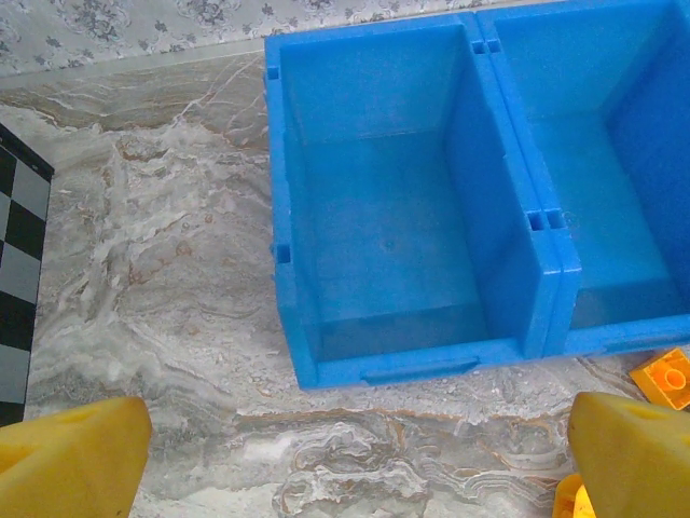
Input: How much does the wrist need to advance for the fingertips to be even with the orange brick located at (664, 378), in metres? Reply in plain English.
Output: Along where the gripper points, the separation between its tips and the orange brick located at (664, 378) is 0.157 metres.
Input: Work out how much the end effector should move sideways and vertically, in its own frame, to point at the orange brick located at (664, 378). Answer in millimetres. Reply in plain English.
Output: The sideways and vertical offset from the gripper's axis to the orange brick located at (664, 378) is 212 millimetres right and 125 millimetres down.
